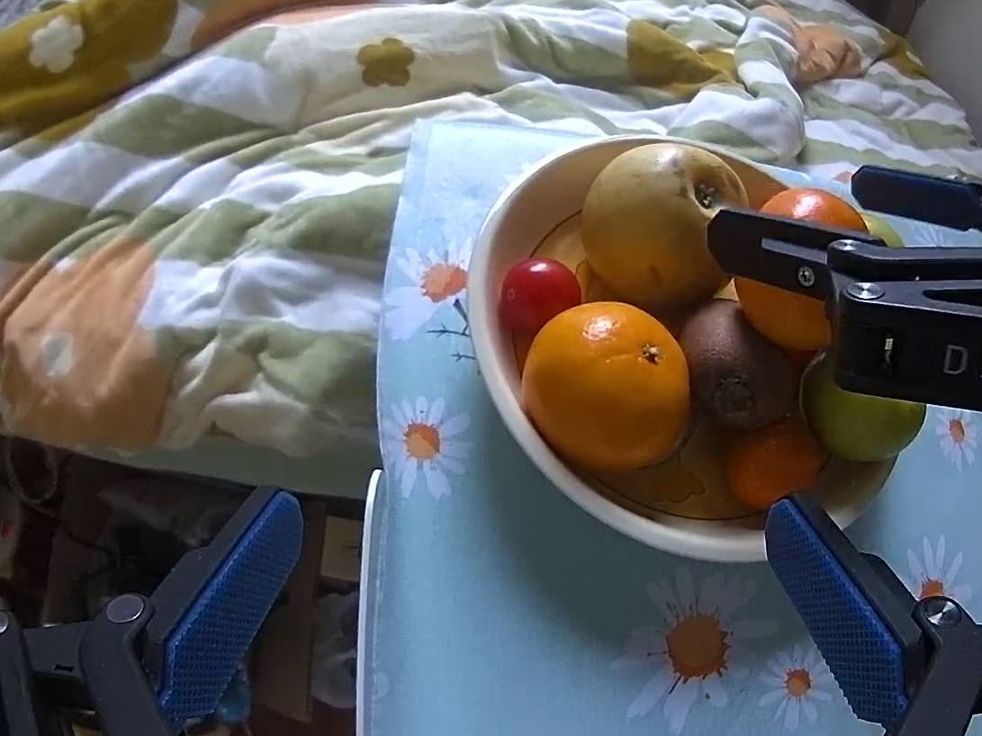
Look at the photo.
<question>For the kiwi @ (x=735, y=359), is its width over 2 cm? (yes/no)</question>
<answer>yes</answer>
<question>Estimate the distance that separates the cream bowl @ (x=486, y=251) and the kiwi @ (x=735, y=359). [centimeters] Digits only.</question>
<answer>10.0</answer>
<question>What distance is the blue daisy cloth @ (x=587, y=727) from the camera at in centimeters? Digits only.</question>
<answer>16.0</answer>
